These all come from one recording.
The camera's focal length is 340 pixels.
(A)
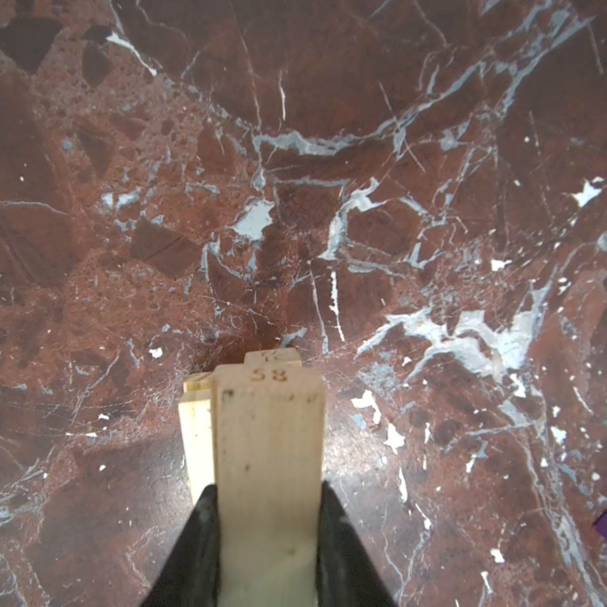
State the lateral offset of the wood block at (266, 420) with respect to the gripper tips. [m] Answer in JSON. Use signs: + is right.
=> {"right_m": 0.002}
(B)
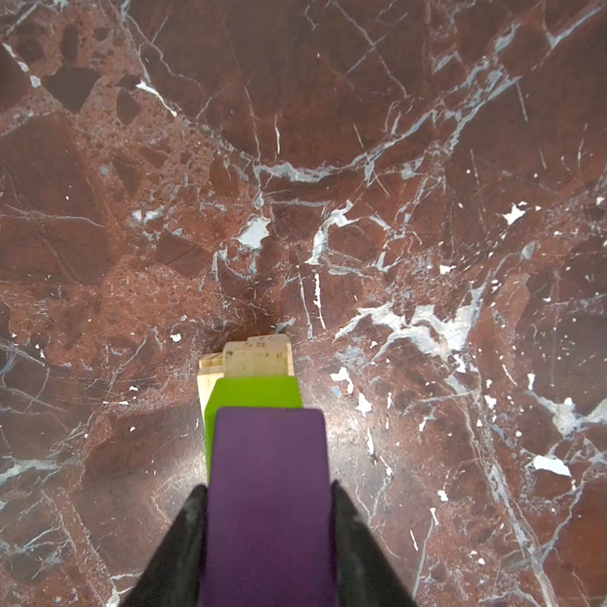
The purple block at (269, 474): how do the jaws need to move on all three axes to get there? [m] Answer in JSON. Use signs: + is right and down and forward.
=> {"right_m": 0.003, "down_m": -0.015, "forward_m": -0.004}
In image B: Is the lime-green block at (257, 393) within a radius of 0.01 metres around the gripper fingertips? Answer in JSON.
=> {"result": false}
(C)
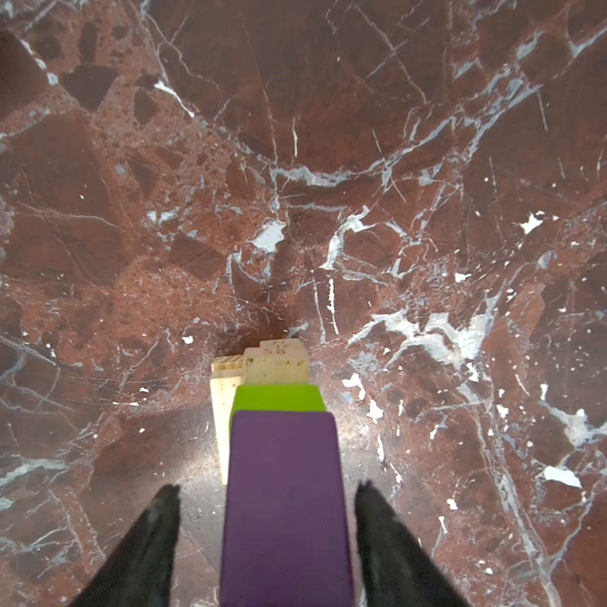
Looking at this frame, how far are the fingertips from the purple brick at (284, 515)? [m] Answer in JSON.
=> {"result_m": 0.016}
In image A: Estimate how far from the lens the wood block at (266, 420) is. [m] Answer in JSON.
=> {"result_m": 0.078}
